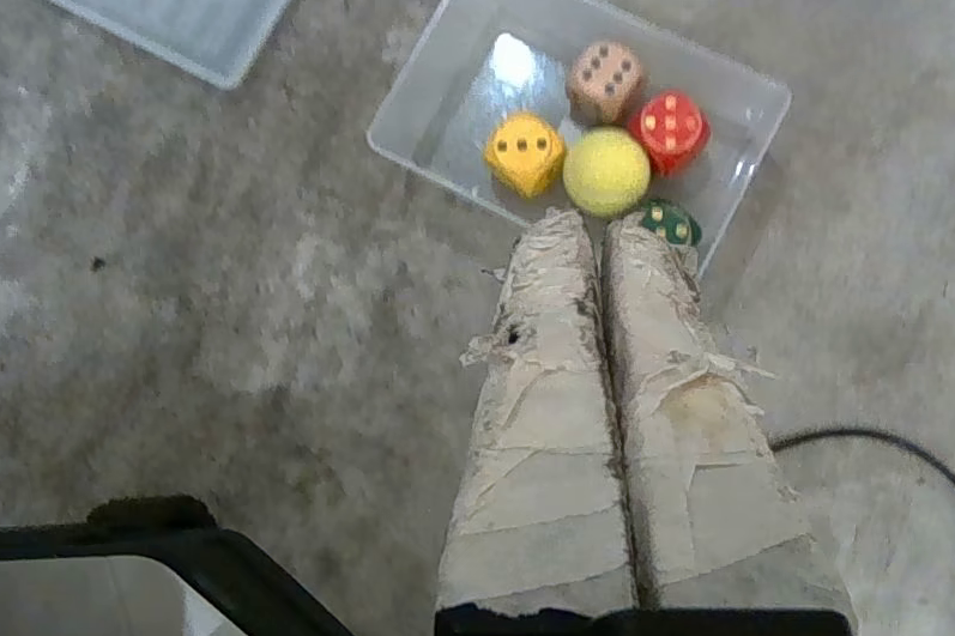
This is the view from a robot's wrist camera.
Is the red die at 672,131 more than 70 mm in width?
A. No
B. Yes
A.
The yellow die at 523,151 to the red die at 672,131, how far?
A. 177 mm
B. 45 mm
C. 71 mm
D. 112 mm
D.
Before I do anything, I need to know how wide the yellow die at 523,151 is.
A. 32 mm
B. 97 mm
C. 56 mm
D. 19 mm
C.
